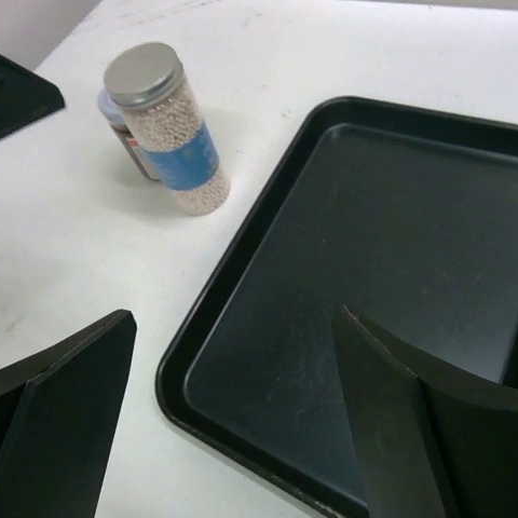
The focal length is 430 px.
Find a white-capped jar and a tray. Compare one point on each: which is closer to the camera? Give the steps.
White-capped jar: pixel (145, 81), depth ≈ 29.9 cm
Tray: pixel (425, 220), depth ≈ 36.0 cm
Compare the depths: 29.9 < 36.0
Closer: white-capped jar
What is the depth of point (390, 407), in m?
0.092
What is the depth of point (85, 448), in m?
0.104
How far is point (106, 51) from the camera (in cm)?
61.4
